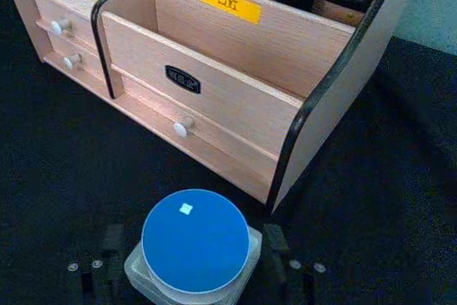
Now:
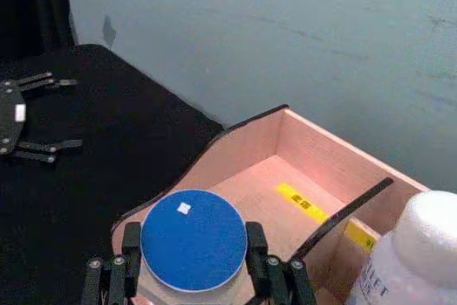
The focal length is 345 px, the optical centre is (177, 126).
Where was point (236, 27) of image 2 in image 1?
out of view
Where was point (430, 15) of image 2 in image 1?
out of view
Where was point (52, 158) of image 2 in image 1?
out of view
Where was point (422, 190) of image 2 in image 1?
out of view
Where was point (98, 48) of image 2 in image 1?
out of view
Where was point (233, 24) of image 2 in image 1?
out of view
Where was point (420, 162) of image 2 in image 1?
out of view
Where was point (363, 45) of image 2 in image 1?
out of view
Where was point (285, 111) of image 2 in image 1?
out of view
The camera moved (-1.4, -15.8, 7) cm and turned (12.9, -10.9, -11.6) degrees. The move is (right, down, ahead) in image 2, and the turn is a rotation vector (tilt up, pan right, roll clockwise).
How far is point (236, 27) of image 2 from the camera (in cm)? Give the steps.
Match in image 1: out of view, so can't triangulate
Depth ≈ 44.3 cm
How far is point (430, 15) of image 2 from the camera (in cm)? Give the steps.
Match in image 1: out of view, so can't triangulate
Depth ≈ 26.6 cm
